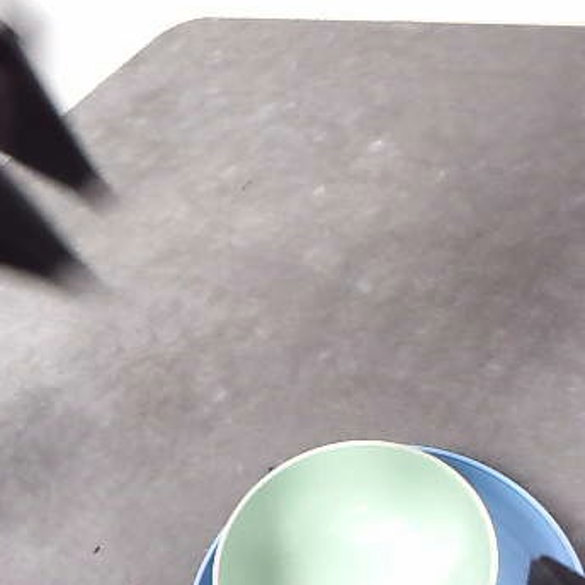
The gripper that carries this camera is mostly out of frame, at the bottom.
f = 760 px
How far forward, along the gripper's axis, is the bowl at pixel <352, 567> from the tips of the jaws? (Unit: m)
about 0.247 metres
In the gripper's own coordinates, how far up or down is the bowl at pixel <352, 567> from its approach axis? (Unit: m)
0.162 metres down
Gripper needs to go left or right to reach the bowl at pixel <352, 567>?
right
